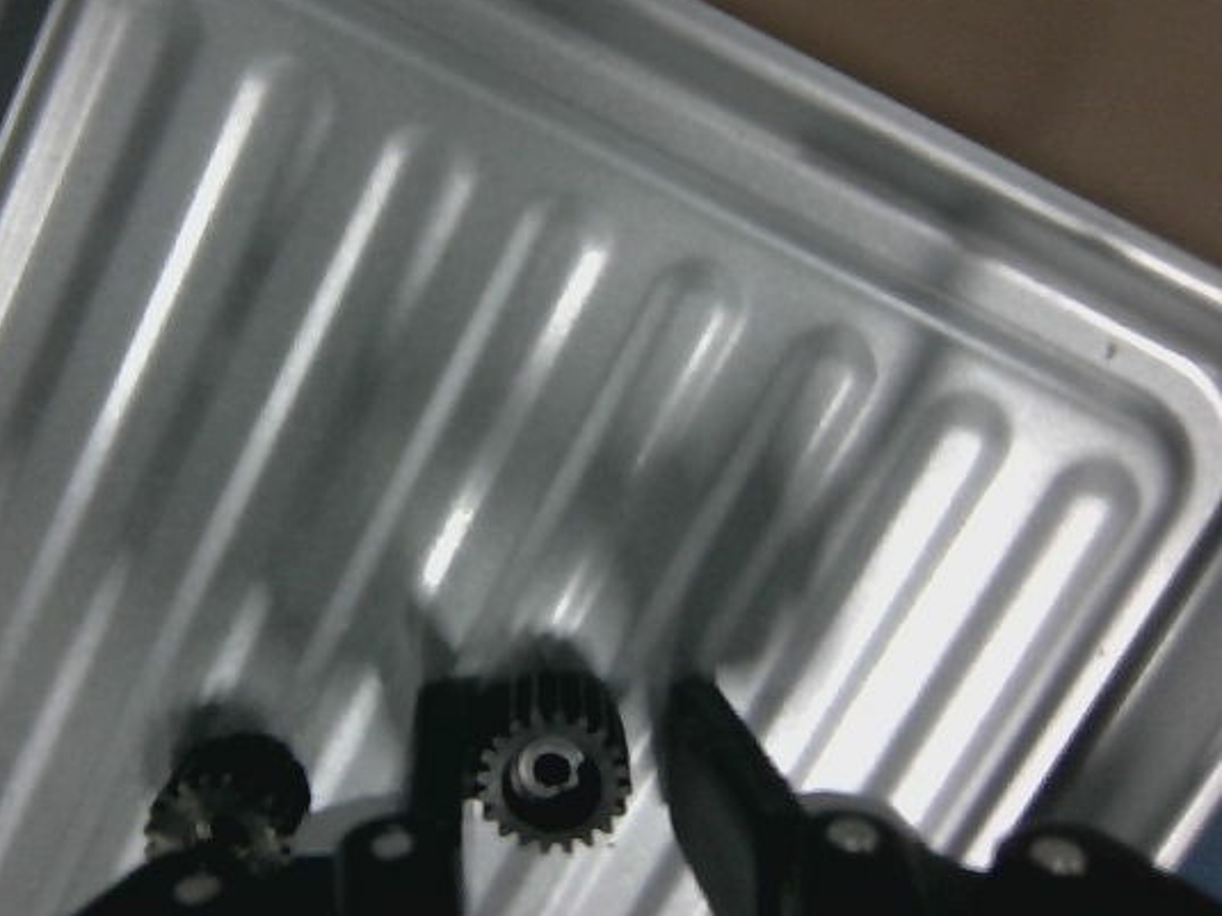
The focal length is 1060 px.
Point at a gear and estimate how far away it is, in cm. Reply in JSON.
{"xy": [553, 784], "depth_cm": 15.1}
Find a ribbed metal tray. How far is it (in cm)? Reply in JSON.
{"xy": [311, 288], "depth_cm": 14.8}
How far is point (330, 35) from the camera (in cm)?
14.2
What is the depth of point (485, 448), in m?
0.150
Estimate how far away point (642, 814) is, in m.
0.158
